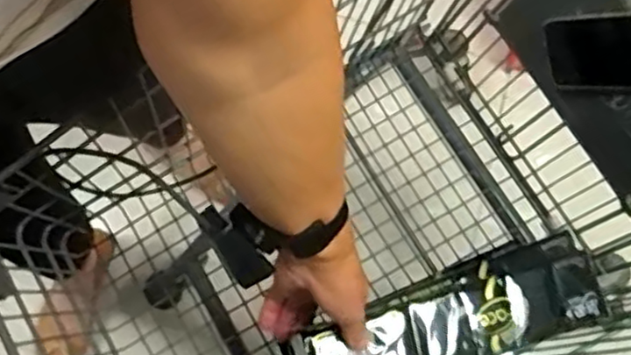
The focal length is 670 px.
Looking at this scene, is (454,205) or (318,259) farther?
(454,205)

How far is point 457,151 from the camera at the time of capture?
3.078 ft

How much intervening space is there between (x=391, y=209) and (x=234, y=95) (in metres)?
0.54

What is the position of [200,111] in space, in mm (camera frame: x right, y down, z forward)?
(-62, -35, 358)

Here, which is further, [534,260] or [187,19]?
[534,260]

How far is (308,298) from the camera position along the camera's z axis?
63.1cm

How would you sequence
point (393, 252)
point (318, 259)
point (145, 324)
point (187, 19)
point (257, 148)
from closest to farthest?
point (187, 19)
point (257, 148)
point (318, 259)
point (393, 252)
point (145, 324)

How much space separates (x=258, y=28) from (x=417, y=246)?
593 millimetres

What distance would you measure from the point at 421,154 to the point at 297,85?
1.816 ft

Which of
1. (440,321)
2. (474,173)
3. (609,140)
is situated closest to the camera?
(440,321)

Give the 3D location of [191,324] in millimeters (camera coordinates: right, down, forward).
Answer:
(-230, 273, 1242)

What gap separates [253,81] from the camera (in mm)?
334

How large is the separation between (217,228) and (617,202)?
0.49 meters

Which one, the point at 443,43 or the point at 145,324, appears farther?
the point at 145,324

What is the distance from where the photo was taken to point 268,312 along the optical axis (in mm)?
639

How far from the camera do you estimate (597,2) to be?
68.1 cm

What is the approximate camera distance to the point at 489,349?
65.6 cm

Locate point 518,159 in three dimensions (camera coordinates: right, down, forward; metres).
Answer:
(0.260, -0.024, 0.867)

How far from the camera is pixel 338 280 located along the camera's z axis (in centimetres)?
53.5

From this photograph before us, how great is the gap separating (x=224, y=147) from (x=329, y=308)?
0.22m

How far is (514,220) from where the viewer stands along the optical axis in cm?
90.6

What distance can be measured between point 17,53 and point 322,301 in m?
0.30

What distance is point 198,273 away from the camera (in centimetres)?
107.5
